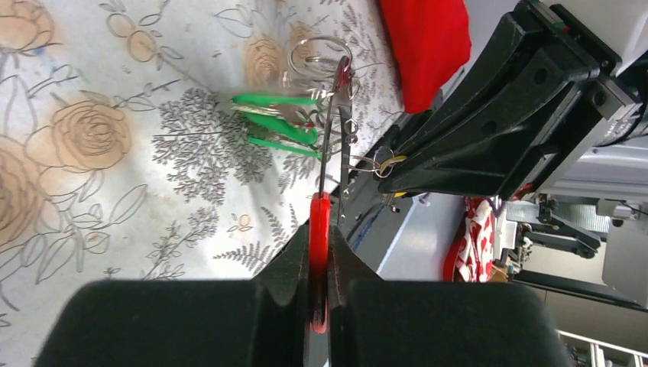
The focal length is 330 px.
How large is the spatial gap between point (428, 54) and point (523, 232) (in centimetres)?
123.1

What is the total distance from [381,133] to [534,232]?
1.247m

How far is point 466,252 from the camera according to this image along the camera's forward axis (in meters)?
0.678

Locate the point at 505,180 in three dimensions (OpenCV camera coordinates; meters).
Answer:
(0.112, -0.004, 0.203)

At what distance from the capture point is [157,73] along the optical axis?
14.3 centimetres

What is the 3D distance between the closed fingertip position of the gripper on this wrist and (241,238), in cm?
6.6

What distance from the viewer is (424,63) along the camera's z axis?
1.096 ft

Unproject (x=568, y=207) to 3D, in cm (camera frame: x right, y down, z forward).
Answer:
(88.6, 7.5, 118.4)

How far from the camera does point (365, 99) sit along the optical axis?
12.34 inches

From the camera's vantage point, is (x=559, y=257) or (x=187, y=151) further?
(x=559, y=257)

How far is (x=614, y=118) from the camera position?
0.463 feet

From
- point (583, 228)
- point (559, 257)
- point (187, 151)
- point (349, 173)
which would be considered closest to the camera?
point (187, 151)

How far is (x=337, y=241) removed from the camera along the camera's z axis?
0.118 m

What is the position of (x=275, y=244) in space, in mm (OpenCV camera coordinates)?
(-34, 38, 220)

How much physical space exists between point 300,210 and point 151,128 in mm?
121

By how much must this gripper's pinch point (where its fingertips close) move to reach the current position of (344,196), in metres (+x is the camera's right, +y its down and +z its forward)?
(0.018, -0.011, 0.133)

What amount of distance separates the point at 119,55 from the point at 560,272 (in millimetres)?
5436

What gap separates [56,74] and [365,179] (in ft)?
0.822

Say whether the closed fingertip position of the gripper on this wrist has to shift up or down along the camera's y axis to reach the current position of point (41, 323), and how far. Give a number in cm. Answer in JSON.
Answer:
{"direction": "down", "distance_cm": 3.0}

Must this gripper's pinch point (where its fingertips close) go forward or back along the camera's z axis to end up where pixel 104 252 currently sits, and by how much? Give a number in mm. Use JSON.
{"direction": "back", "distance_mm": 18}

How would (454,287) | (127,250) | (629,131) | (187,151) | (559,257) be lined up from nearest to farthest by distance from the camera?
(454,287) → (127,250) → (187,151) → (629,131) → (559,257)

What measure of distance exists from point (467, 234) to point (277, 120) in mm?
626

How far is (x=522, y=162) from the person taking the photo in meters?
0.188

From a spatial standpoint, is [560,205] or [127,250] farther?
[560,205]

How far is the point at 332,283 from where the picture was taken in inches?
3.31

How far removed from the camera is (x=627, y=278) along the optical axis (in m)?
0.872

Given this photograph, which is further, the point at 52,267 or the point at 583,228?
the point at 583,228
